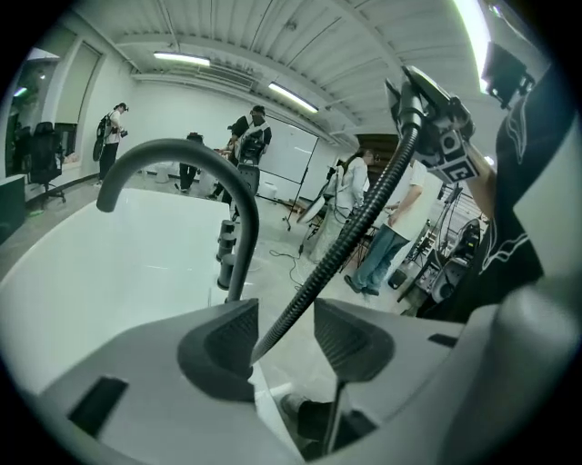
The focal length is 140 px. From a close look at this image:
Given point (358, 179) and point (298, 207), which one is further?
point (298, 207)

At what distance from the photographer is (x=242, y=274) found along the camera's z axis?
0.17 meters

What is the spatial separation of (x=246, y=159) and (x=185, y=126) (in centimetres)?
274.6

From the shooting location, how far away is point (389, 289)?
1.69m

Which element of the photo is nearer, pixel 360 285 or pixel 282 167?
pixel 360 285

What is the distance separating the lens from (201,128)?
2.46 meters

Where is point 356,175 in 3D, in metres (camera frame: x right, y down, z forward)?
(0.687, -0.582, 1.246)

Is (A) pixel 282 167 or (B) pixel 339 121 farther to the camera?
(B) pixel 339 121

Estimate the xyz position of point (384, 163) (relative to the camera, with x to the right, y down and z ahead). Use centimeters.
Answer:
(248.9, -179.8, 290.6)

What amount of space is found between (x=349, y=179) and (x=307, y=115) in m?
3.18

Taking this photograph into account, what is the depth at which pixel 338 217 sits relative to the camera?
1.43 metres

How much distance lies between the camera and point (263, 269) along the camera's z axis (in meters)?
1.21

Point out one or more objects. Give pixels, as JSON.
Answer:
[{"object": "hose", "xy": [349, 231]}]

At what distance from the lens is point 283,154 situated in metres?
1.96

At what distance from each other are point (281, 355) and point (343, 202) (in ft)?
4.70

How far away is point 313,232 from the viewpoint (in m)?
2.43

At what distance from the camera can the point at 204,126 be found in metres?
2.47

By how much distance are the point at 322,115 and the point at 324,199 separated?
9.676 feet
